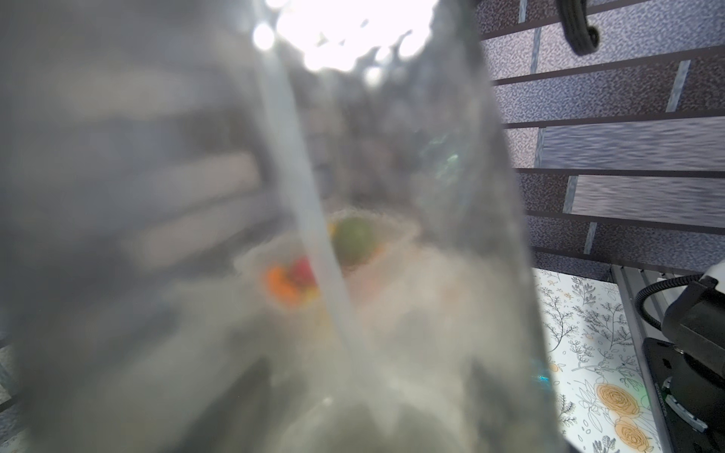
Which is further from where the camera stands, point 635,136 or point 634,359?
point 635,136

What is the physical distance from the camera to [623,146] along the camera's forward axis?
472 millimetres

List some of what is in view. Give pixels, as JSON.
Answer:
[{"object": "spray bottle", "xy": [235, 235]}]

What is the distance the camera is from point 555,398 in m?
0.34

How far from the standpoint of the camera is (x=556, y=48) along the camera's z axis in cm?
47.8

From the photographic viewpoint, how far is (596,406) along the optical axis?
0.31 meters

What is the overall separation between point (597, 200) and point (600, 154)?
0.286ft

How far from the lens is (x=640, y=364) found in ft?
1.15

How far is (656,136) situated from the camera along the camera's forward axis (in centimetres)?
44.7

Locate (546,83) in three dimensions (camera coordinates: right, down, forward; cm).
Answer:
(35.5, -26.2, 50.3)

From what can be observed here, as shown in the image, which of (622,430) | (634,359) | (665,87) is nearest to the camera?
(622,430)

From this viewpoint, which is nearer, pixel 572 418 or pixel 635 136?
pixel 572 418

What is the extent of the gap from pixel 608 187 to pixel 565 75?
0.22 metres

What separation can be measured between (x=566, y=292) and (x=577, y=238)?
5.92 inches

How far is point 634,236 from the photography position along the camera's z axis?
0.51 m

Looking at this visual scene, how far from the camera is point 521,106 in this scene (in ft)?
1.76

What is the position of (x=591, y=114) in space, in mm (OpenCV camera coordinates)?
(427, -197, 482)

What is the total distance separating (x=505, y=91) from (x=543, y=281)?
38.1cm
